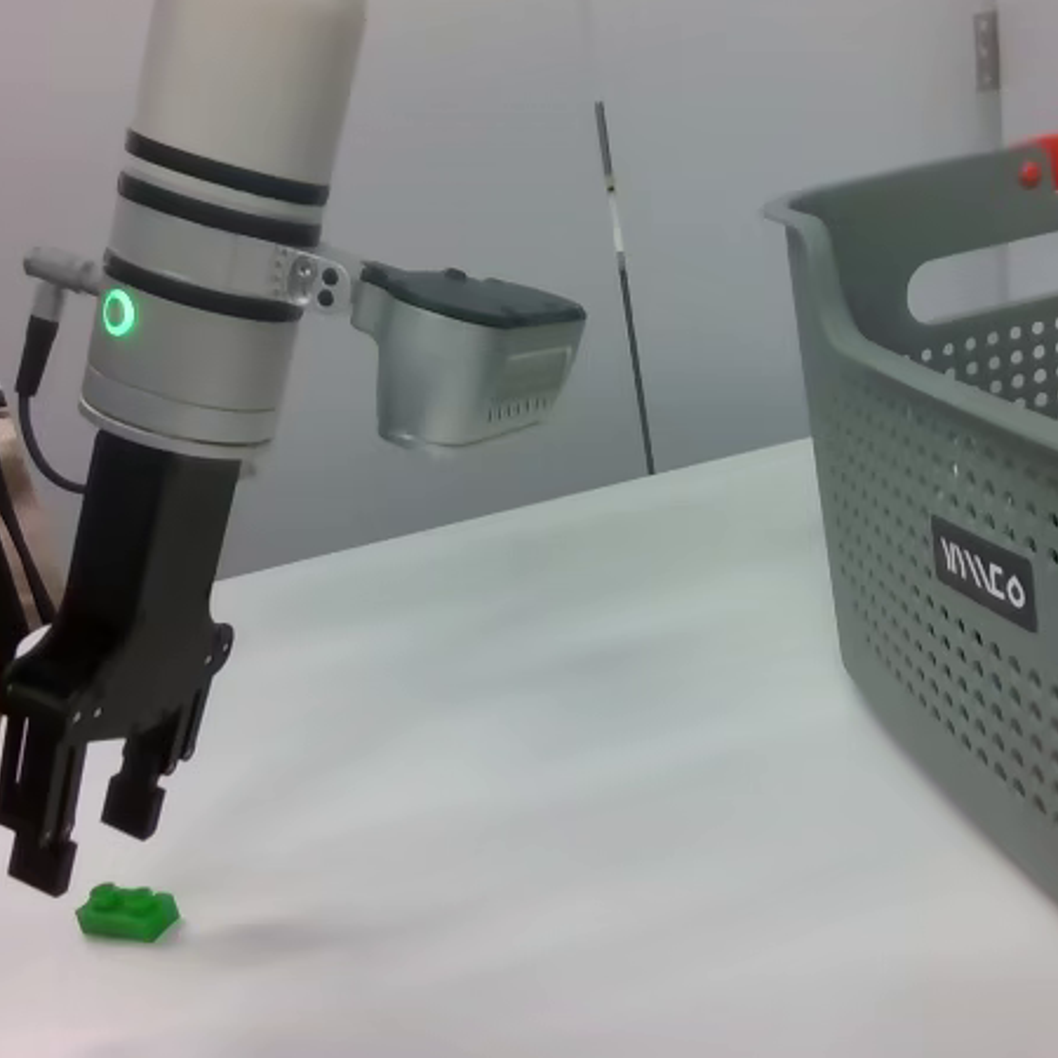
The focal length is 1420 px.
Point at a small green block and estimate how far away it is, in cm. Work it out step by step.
Pixel: (123, 915)
Edge pixels: (78, 907), (176, 920)
Apparent span = sqrt((176 - 78)^2 + (920 - 907)^2) = 99 px
Physical span ≈ 3.5 cm
Depth = focal length * physical span / apparent span = 1420 * 3.5 / 99 = 50.2 cm
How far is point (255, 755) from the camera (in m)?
0.61
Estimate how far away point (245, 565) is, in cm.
96.4
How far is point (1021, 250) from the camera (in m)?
0.92
